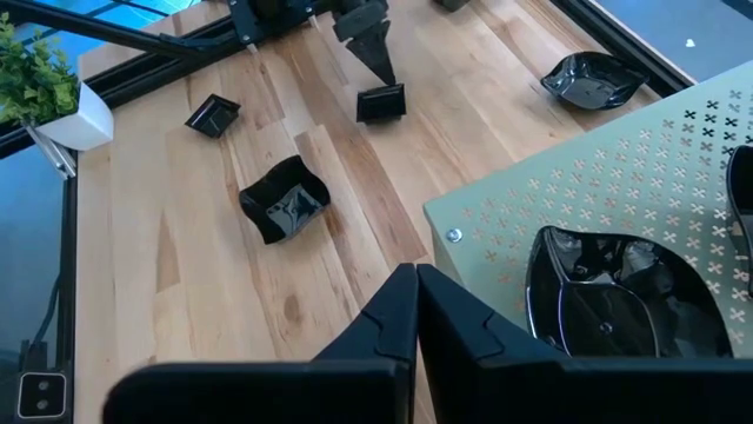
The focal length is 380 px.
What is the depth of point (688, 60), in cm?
147.5
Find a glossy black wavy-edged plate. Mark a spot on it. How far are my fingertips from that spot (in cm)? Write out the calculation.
Where the fingertips would meet: pixel (421, 277), depth ≈ 10.9 cm
Glossy black wavy-edged plate: pixel (592, 80), depth ≈ 43.6 cm
Forward = object depth − fingertip depth = 43.6 − 10.9 = 32.7 cm
Right of the fingertips ≈ 22.9 cm
Down from the fingertips ≈ -17.0 cm
Distance = √(forward² + right² + down²) = √(32.7² + 22.9² + (-17.0)²) = 43.4 cm
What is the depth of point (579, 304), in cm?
18.5
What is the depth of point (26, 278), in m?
0.480
